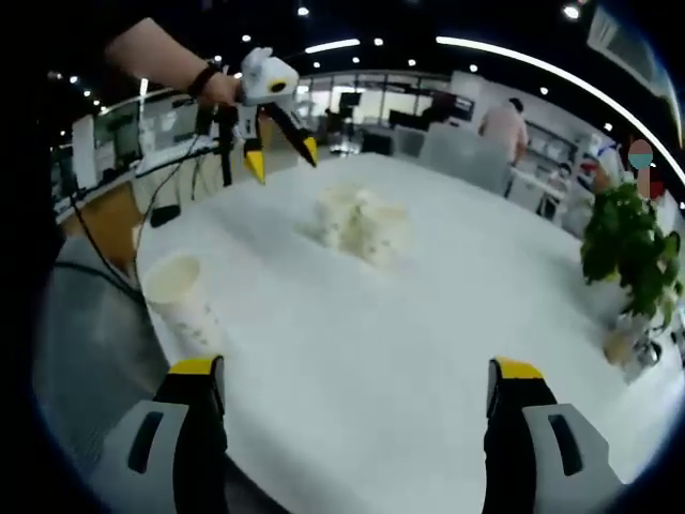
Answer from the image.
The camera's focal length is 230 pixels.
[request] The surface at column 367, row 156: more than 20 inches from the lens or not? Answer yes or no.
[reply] Yes.
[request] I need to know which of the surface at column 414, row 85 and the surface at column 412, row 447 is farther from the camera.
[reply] The surface at column 414, row 85.
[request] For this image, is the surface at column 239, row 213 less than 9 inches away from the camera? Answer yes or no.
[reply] No.
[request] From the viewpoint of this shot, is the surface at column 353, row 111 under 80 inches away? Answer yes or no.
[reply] No.
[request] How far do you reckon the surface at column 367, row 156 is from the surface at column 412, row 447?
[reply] 47.3 inches.
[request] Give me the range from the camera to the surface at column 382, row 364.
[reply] 9.0 inches.
